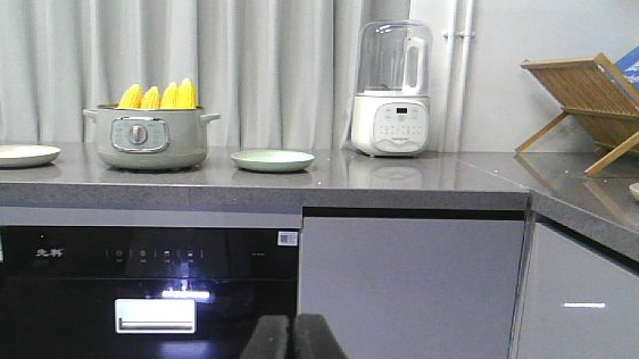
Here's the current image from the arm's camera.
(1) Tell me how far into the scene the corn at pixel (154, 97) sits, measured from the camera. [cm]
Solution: Looks like 136.3 cm.
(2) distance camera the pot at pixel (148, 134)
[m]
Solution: Around 1.183 m.
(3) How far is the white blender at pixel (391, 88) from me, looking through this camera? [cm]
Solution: Maybe 161.1 cm.
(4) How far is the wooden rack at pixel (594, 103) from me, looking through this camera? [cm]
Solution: Roughly 148.1 cm.
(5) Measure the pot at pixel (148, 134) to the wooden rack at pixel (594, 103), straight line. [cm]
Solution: It comes to 113.0 cm.
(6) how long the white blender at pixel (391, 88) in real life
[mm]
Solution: around 369 mm
